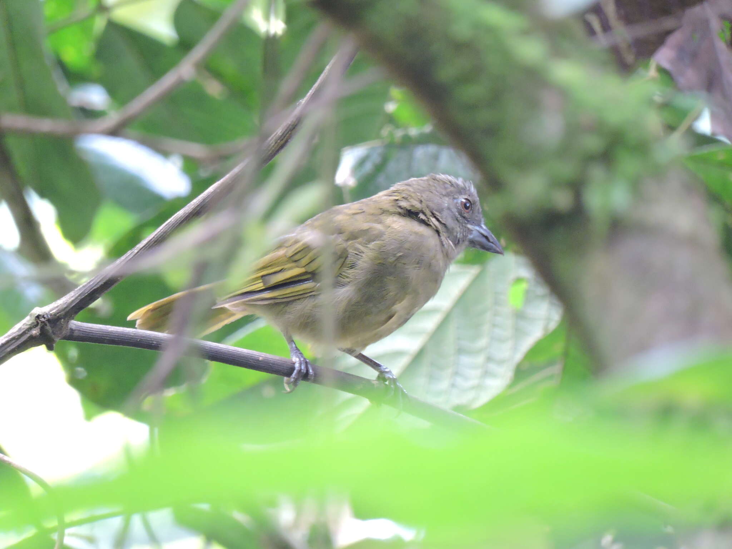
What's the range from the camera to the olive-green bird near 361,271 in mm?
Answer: 529 mm.
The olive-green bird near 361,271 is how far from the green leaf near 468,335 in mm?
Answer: 62 mm.
